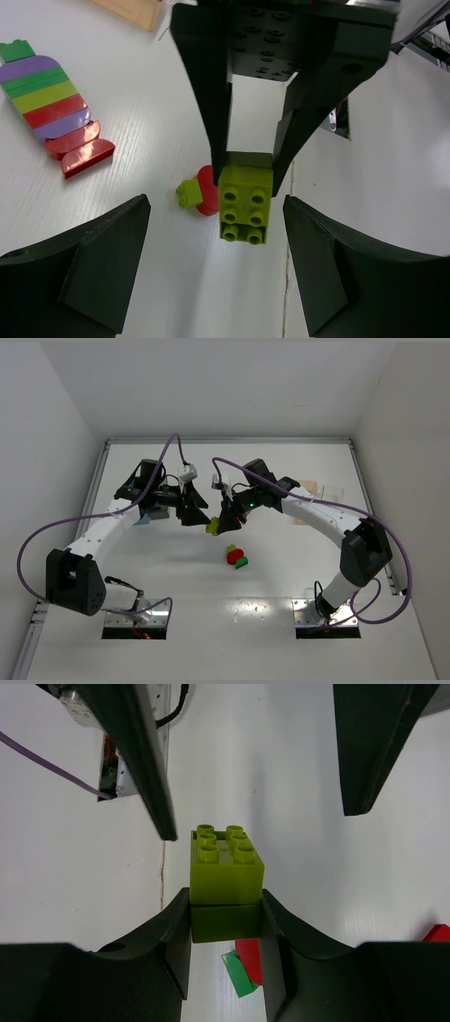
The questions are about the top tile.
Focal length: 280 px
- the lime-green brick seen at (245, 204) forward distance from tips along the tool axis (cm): 1
